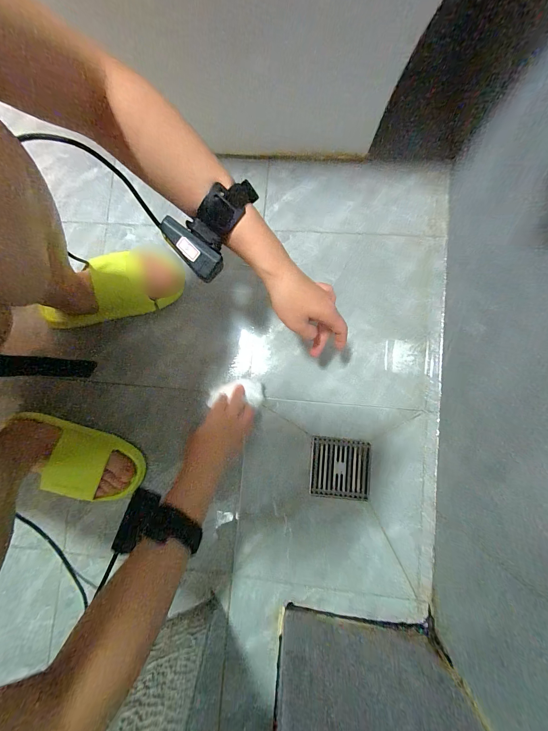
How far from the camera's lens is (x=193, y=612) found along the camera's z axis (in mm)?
440

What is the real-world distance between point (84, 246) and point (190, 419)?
39.9 cm

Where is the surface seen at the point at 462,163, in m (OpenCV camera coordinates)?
(0.304, -0.324, 0.432)

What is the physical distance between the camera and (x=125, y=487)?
457 mm

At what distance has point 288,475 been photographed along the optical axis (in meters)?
0.467

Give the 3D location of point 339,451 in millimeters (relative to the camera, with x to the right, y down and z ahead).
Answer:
(112, 147, 463)

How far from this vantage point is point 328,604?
0.433 m

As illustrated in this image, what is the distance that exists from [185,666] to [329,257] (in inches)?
24.98

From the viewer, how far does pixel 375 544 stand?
445 millimetres

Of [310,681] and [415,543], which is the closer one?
[310,681]

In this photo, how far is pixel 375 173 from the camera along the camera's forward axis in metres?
0.473

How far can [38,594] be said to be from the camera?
1.508 ft

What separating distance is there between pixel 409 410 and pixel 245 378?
11.09 inches

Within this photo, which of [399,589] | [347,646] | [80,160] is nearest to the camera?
[347,646]

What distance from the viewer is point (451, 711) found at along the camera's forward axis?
0.325 meters

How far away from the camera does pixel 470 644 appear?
38.1cm

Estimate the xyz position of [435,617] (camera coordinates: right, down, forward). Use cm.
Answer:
(25.1, 39.0, 41.8)

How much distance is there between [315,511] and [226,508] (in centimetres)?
15.0

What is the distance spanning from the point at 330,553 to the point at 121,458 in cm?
38.4

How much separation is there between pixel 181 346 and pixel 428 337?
16.94 inches

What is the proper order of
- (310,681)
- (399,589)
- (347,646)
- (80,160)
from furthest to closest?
(80,160) > (399,589) > (347,646) > (310,681)

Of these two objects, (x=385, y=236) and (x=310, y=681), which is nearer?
(x=310, y=681)
